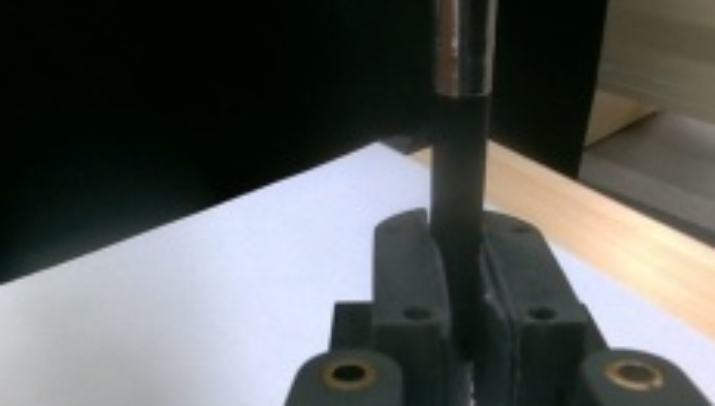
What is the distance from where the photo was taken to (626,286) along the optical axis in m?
0.421

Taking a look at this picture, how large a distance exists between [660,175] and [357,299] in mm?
1564

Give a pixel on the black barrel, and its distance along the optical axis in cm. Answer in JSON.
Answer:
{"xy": [456, 165], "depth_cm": 7.8}

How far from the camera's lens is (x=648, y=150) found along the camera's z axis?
1867 millimetres

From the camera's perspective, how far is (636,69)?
1.544 m

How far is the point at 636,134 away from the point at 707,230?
499mm

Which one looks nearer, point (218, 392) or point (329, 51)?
point (218, 392)

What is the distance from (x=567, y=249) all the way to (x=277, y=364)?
22.0cm

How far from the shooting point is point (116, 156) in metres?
0.802

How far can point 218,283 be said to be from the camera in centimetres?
44.2

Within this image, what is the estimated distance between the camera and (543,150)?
51.66 inches

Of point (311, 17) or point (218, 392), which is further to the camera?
point (311, 17)

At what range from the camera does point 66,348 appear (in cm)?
40.3

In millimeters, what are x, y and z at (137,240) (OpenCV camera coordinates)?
(-161, 28, 501)

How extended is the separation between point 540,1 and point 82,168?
78.3cm

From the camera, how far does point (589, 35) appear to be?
4.115 feet

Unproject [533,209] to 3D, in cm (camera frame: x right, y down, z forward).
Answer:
(13.6, 0.5, 51.3)

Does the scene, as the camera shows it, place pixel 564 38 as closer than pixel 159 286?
No
